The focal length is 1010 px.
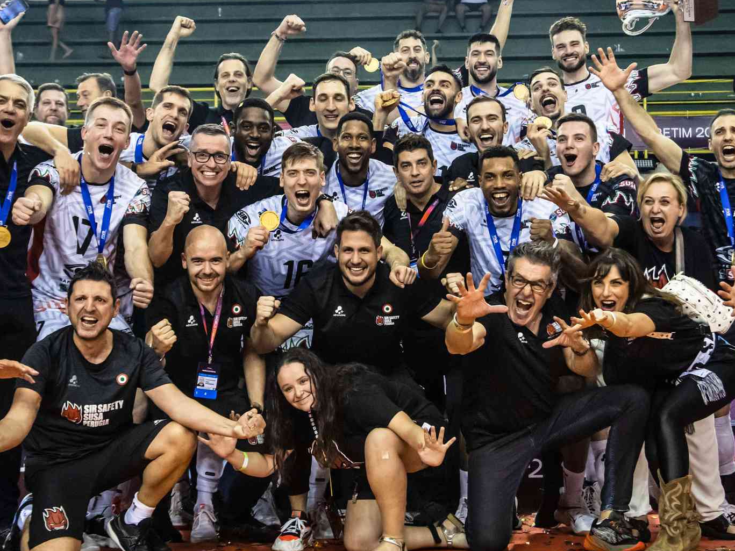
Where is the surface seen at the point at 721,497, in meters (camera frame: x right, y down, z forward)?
(1.89, 1.19, 5.40)

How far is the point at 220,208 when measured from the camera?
5848 mm

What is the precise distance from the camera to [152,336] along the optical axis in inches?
200

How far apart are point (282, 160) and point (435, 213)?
3.23 feet

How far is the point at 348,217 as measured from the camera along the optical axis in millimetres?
5363

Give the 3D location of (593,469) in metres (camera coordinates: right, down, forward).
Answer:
(1.27, 1.09, 5.67)

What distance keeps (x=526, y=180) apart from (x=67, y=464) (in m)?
2.78

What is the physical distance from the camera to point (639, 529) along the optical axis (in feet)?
16.4

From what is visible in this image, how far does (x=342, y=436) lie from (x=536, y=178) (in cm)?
174

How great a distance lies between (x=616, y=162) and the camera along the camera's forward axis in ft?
20.0

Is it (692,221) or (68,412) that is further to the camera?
(692,221)

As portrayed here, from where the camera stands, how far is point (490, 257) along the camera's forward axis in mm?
5675

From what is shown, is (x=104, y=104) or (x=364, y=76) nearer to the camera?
(x=104, y=104)

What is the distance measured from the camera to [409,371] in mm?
5685

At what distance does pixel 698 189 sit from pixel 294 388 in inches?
112

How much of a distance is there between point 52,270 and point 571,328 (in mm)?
2715

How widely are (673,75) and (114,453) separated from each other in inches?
204

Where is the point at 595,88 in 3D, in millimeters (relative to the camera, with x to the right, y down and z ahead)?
(1727, -1413, 7652)

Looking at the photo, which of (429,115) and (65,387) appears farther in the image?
(429,115)

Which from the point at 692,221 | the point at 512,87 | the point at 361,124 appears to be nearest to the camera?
the point at 361,124

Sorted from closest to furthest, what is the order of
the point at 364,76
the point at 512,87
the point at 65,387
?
1. the point at 65,387
2. the point at 512,87
3. the point at 364,76

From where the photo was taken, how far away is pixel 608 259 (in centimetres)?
508

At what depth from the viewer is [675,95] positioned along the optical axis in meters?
15.2
